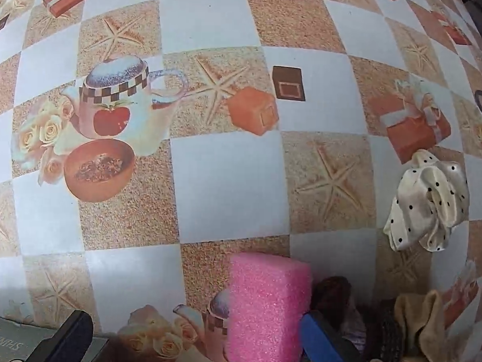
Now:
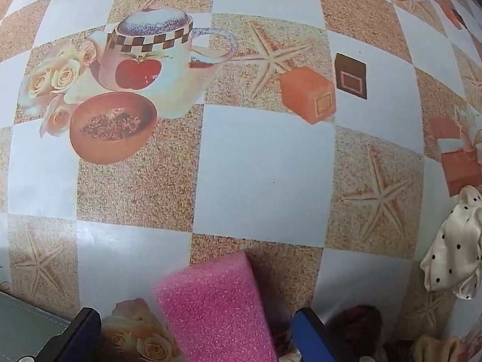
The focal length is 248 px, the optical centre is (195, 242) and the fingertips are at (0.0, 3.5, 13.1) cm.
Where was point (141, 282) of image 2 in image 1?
[146, 291]
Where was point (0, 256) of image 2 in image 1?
[20, 294]
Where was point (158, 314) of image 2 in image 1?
[165, 315]
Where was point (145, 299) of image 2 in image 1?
[153, 305]
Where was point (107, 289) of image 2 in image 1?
[120, 302]
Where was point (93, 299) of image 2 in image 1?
[110, 314]
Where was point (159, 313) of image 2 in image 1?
[166, 314]
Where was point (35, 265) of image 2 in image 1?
[55, 295]
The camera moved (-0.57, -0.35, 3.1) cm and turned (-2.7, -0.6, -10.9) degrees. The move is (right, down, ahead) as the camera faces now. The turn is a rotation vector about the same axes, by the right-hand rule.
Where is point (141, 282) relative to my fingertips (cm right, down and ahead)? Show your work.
Same point in image 1: (146, 291)
Lens distortion: small
Corrected for the turn = (146, 291) rotated by (2.7, 0.6, 10.9) degrees = (142, 269)
Shift in y = 269 - 282 = -13 px
Pixels from centre = 269 - 242 = 27 px
Depth = (focal length * move down - pixels from centre * move ahead) / shift = (248 * (-0.35) - 27 * 3.1) / (-13) = (-86.8 - 83.7) / (-13) = -170.5 / (-13) = 13.1 cm
Right of the camera = (x - centre x) * depth / focal length = (141 - 195) * 13.1 / 248 = -2.9 cm
Down from the camera = (y - centre y) * depth / focal length = (282 - 242) * 13.1 / 248 = 2.1 cm
From the fingertips = (right, down, depth) - fingertips = (-2.9, 2.1, 13.1) - (0.0, 3.5, 13.1) = (-2.9, -1.4, 0.0) cm
If I closed now, would that point be between the fingertips? maybe
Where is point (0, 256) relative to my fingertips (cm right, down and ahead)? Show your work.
Same point in image 1: (20, 294)
Lens distortion: too large to triangulate
Depth: about 15.2 cm
Right of the camera: about -15.6 cm
Down from the camera: about 1.1 cm
From the fingertips = (right, down, depth) - fingertips = (-15.6, 1.1, 15.2) - (0.0, 3.5, 13.1) = (-15.6, -2.4, 2.1) cm
If I closed now, would that point be between the fingertips? no
